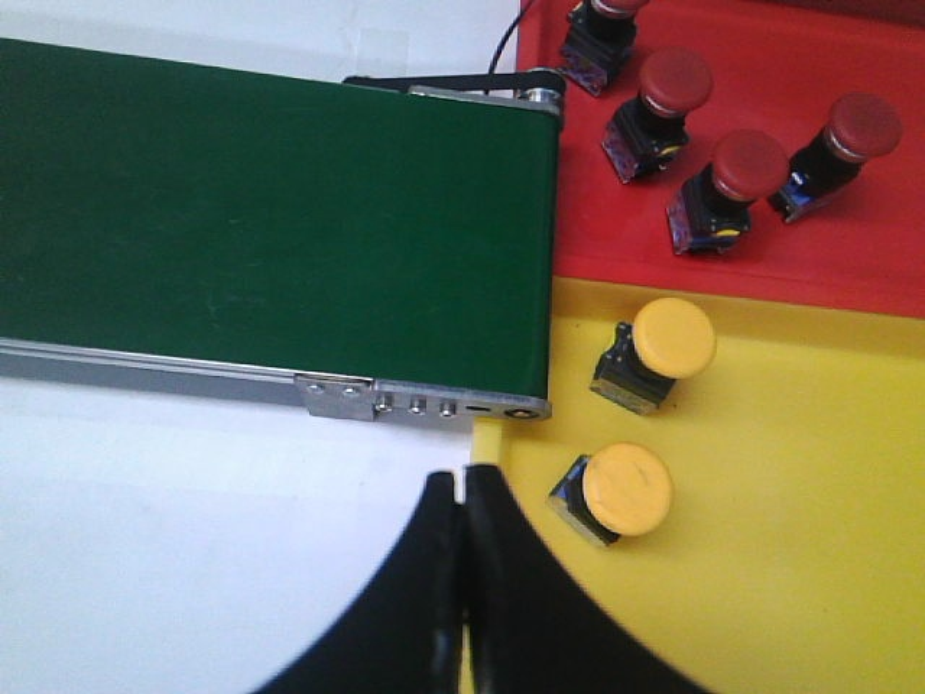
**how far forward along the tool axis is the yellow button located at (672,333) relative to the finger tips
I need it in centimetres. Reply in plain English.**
The approach depth from the fingertips to the yellow button located at (672,333) is about 20.1cm.

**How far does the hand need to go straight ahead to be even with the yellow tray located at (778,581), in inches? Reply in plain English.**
In the pointing direction, the distance still to close between the jaws and the yellow tray located at (778,581) is 7.7in.

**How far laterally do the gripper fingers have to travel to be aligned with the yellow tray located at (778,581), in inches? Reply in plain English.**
The horizontal offset in the image from the tool tip to the yellow tray located at (778,581) is 6.1in to the right.

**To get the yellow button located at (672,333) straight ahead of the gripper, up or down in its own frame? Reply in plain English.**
In the end effector's frame, pointing straight at the yellow button located at (672,333) requires the gripper to move down.

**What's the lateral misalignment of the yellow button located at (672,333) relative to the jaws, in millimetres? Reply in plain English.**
The TCP must translate sideways to align with the yellow button located at (672,333), by 92mm to the right.

